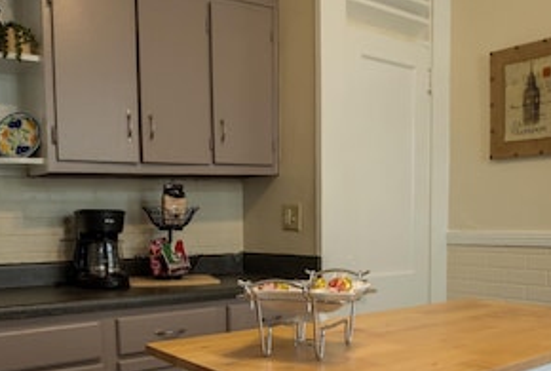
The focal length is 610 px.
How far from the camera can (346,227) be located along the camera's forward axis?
279 centimetres

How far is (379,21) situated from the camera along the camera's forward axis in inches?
120

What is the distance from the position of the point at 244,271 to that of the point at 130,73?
1131 millimetres

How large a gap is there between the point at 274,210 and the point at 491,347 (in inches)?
71.2

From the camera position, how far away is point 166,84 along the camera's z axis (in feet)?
8.57

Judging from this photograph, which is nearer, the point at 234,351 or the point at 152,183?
the point at 234,351

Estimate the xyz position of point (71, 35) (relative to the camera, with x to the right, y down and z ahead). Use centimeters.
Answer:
(-77, -55, 238)

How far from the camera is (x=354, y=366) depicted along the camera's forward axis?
1.04 m

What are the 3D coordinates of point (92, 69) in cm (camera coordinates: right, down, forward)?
(-71, -44, 243)

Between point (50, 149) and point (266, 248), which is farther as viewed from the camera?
point (266, 248)

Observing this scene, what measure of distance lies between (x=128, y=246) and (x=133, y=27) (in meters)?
0.94

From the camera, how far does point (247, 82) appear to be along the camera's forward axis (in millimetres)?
2835

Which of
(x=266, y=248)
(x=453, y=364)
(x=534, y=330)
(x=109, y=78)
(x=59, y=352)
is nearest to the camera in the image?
(x=453, y=364)

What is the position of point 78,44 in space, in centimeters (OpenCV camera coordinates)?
(-75, -52, 240)

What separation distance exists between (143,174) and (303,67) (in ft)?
2.80

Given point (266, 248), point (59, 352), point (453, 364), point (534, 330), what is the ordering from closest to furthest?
point (453, 364) → point (534, 330) → point (59, 352) → point (266, 248)

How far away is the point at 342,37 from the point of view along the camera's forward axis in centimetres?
280

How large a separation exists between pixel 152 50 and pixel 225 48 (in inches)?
13.5

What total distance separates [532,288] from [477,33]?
4.21 feet

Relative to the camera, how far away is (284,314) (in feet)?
3.71

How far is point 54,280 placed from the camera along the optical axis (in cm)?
256

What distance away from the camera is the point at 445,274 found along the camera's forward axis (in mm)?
3242

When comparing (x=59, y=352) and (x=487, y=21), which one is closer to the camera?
(x=59, y=352)
